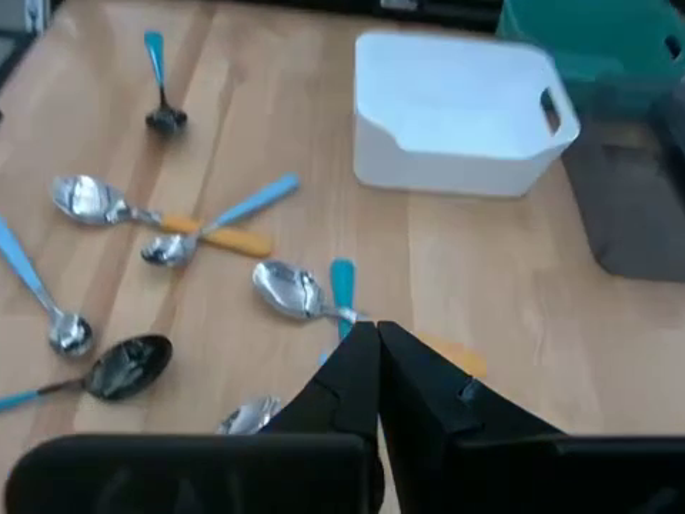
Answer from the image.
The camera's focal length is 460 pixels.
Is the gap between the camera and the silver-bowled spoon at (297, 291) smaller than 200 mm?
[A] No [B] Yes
A
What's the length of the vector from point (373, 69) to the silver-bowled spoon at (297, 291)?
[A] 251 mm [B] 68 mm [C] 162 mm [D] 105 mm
A
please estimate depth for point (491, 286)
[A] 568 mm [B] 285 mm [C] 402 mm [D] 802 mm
C
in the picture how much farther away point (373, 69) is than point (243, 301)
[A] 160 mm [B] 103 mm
B
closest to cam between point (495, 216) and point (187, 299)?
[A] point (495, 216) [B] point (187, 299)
B
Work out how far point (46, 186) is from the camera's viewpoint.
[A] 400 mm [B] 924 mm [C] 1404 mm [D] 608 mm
A
